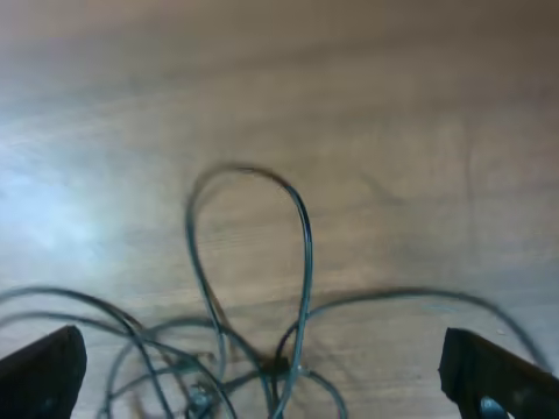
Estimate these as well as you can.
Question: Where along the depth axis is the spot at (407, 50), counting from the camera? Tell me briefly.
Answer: It's about 9.8 inches away.

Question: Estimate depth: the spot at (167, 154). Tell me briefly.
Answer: Maybe 10.1 inches.

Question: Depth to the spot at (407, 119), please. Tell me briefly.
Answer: 9.8 inches.

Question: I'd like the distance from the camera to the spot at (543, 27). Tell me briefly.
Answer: Maybe 9.6 inches.

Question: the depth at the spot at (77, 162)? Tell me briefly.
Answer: Around 10.3 inches.

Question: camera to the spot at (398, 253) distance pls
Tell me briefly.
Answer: I'd say 9.9 inches.

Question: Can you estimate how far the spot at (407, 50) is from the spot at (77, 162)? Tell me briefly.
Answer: Around 9.3 inches.

